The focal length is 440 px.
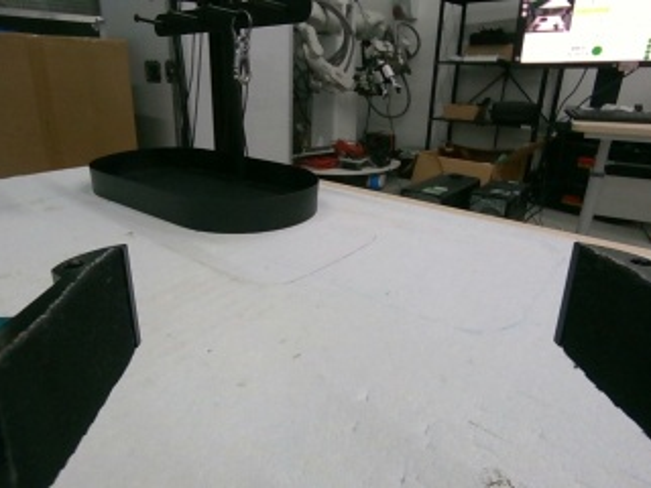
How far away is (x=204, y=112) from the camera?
1.792 m

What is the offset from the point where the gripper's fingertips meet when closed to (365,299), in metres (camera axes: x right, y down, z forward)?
(0.022, 0.028, 0.162)

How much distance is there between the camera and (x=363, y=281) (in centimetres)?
29.9

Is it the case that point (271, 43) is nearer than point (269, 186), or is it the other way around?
point (269, 186)

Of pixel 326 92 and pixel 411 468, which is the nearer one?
pixel 411 468

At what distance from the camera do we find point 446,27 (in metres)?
3.215

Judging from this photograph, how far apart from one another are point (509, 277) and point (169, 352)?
8.91 inches

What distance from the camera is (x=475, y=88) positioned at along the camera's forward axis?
3.230m

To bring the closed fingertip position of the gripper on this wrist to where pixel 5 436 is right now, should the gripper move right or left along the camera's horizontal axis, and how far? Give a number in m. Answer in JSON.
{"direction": "left", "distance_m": 0.041}

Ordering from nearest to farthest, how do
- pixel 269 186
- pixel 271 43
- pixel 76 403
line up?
pixel 76 403 < pixel 269 186 < pixel 271 43

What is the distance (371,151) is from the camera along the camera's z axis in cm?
334.3

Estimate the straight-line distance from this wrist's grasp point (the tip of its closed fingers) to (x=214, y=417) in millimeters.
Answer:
103

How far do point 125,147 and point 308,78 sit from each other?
1.503m

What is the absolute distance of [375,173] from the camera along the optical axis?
3.074 meters

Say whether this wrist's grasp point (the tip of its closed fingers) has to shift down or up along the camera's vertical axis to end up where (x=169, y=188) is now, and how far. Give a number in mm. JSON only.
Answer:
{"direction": "up", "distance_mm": 71}

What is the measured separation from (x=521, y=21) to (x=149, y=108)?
1752mm

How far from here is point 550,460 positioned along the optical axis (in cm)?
16.6

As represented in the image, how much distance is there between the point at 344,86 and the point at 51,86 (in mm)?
1841

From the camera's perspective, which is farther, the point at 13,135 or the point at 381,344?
the point at 13,135

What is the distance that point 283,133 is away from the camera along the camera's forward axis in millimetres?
2434

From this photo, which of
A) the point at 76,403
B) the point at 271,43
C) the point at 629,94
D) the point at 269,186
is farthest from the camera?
the point at 629,94

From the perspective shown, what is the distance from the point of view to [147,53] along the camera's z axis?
7.030ft

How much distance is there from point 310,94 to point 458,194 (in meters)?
1.809

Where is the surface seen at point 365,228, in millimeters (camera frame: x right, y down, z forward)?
(35, -14, 398)

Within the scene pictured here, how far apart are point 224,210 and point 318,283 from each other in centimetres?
12.3

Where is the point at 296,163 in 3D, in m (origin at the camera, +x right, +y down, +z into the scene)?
(-0.208, -0.559, 3.070)

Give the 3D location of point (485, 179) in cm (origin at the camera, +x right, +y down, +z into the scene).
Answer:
(85.0, -34.3, 241.8)
